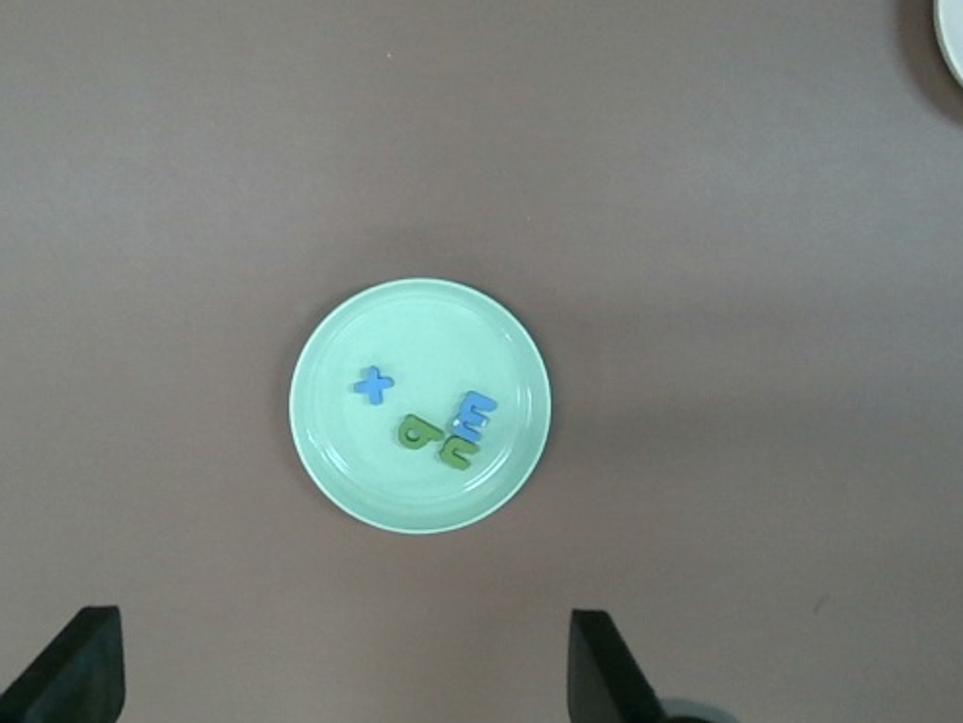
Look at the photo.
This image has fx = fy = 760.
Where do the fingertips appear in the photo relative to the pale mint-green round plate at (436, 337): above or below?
below
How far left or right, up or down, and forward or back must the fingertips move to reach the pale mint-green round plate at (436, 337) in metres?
right by 0.044, up by 0.047, forward by 0.434
